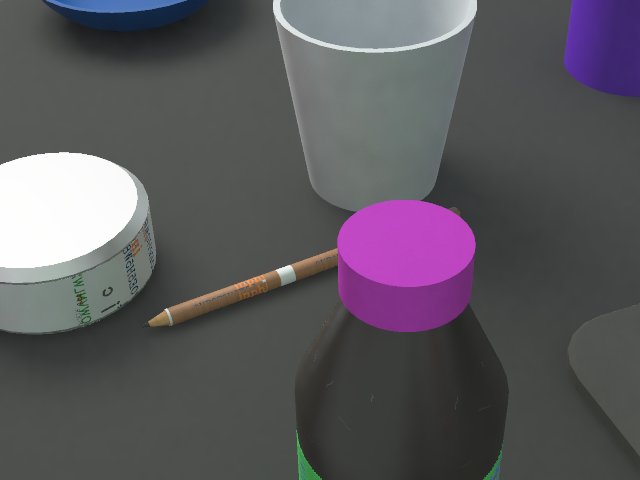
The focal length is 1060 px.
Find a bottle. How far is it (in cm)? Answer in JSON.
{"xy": [402, 357], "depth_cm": 23.3}
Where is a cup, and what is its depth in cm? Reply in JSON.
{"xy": [373, 94], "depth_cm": 43.1}
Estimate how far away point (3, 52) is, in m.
0.605
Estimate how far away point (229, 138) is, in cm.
53.1
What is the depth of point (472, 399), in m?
0.242
